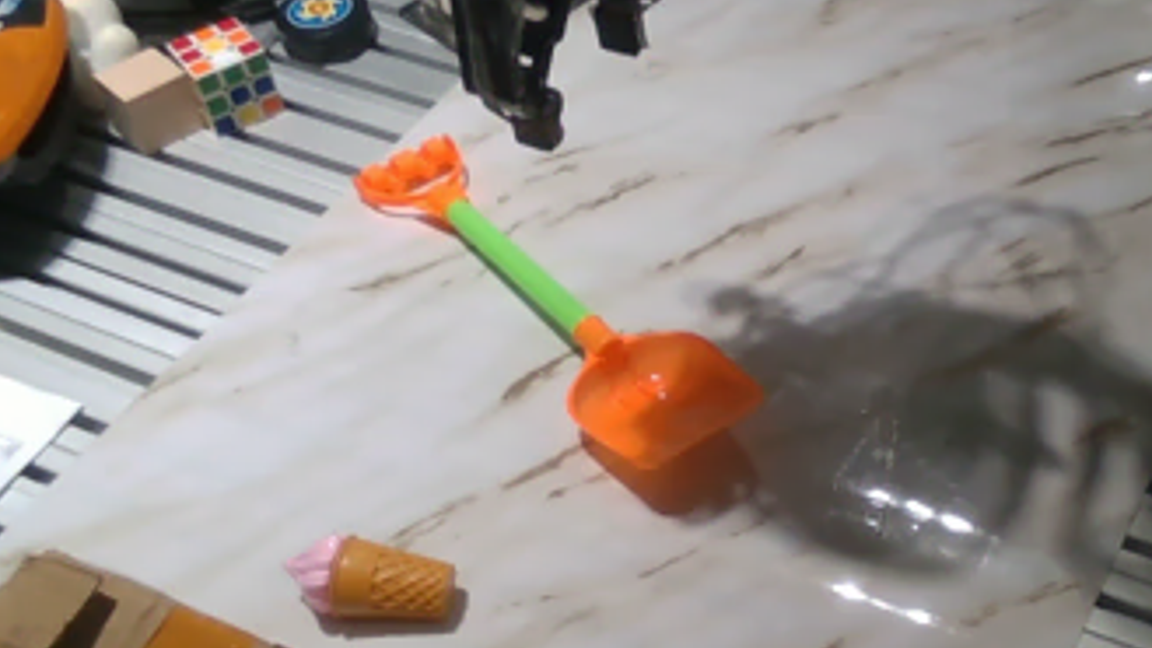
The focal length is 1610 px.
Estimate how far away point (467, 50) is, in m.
0.739
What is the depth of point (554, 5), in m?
0.751
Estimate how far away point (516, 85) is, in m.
0.752
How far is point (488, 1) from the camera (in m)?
0.715
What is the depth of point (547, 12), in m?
0.753
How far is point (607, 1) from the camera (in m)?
0.838
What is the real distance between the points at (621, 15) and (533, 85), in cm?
9.8
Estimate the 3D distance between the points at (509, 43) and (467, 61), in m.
0.024
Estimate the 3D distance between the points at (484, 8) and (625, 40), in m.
0.143
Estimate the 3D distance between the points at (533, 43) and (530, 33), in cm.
0.5
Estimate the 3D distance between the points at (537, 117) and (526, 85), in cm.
2.5
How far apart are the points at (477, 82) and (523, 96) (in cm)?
2.6
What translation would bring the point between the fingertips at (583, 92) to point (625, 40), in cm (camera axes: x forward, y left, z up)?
2.1, -2.0, 3.2
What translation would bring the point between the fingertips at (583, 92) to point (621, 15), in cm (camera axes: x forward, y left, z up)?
0.9, -1.9, 4.2
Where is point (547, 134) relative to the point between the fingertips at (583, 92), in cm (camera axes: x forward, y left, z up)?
-3.7, 1.2, -2.8
